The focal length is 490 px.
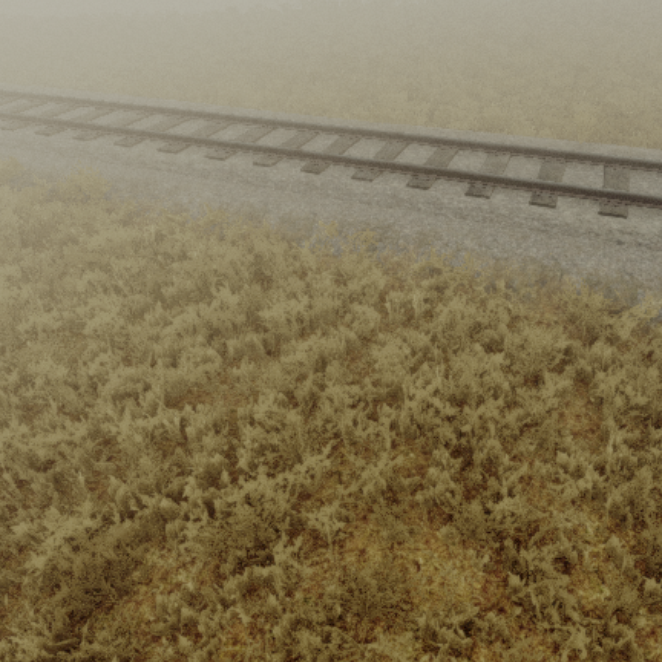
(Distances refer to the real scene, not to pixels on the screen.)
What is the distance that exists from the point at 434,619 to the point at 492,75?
1529 centimetres

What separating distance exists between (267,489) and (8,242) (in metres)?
7.66

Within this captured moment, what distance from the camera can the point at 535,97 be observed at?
1287cm

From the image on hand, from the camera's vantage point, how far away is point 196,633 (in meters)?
4.18

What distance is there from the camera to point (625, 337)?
238 inches

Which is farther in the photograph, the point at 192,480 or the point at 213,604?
the point at 192,480

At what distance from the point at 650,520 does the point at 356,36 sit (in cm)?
2334

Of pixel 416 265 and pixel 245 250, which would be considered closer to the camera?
pixel 416 265

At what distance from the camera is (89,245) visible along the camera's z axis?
8209 mm

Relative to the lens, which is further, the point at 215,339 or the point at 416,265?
the point at 416,265

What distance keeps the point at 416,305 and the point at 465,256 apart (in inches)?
48.1

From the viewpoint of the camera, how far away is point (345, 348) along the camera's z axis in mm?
6349

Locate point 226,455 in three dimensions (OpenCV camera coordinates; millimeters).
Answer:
(-1093, 1324, 5467)

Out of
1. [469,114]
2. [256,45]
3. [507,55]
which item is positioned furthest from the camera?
[256,45]

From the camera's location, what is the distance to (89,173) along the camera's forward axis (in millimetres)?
9700

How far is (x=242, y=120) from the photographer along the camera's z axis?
11.7 metres

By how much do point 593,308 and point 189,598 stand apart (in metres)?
5.34

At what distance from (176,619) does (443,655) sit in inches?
83.9

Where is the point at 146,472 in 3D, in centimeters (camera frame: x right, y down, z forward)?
(-175, 135, 500)

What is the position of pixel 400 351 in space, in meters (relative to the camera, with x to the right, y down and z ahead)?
(0.85, 0.24, 5.80)

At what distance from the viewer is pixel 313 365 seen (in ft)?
20.1

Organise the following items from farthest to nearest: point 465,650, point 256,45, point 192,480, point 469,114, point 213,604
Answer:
point 256,45 > point 469,114 > point 192,480 > point 213,604 > point 465,650

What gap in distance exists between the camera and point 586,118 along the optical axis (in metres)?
9.79
